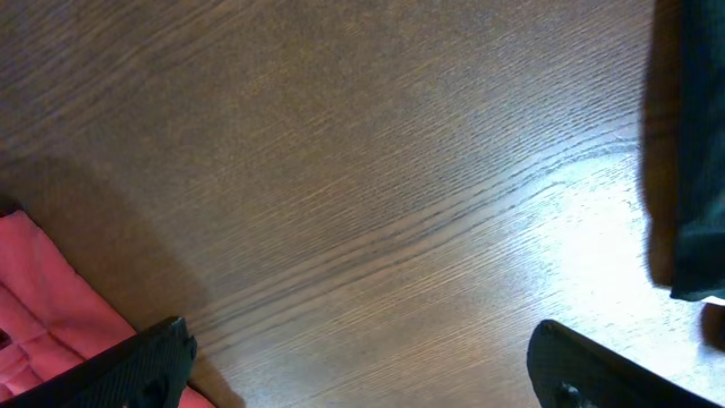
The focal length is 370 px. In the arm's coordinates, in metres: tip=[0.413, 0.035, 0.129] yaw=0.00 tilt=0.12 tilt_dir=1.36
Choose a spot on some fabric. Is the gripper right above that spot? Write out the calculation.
Fabric: at (61, 324)
Where the gripper would land: (354, 191)
Error right in the picture ≈ -0.169 m
Error up in the picture ≈ -0.070 m
Picture right, in the arm's axes = (cos(yaw), sin(yaw)) = (cos(0.00), sin(0.00)) = (1.000, 0.000)
Picture up, in the arm's axes = (-sin(yaw), cos(yaw)) = (0.000, 1.000)
Move = error right * picture right + error up * picture up = -0.169 * (1.000, 0.000) + (-0.070) * (0.000, 1.000) = (-0.169, -0.070) m
Target = tip + move = (0.413, 0.035) + (-0.169, -0.070) = (0.244, -0.035) m
Distance to move = sqrt((-0.169)^2 + (-0.070)^2) = 0.183 m
Lined up (within 0.02 m)? 0.183 >= 0.02, so no
